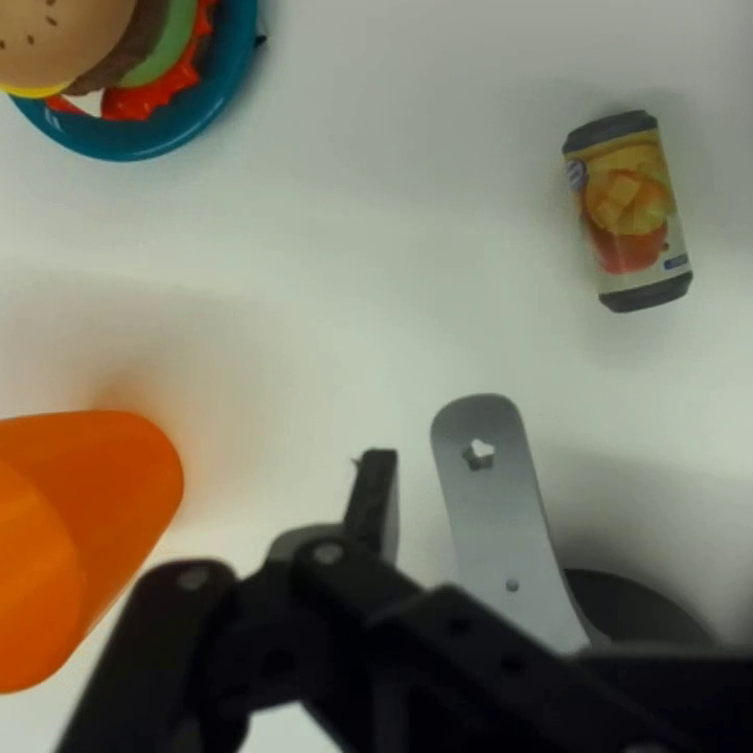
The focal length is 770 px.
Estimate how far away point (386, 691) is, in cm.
9.6
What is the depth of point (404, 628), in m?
0.092
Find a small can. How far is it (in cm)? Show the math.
Location: (620, 184)
Edges: (604, 117), (649, 306)
Size in pixels = √((649 - 604)² + (306 - 117)²) = 194 px
True size ≈ 5.4 cm
Distance = focal length × true size / size in pixels = 770 × 5.4 / 194 = 21.4 cm
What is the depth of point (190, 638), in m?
0.096
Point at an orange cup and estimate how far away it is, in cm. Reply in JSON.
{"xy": [6, 514], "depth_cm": 27.0}
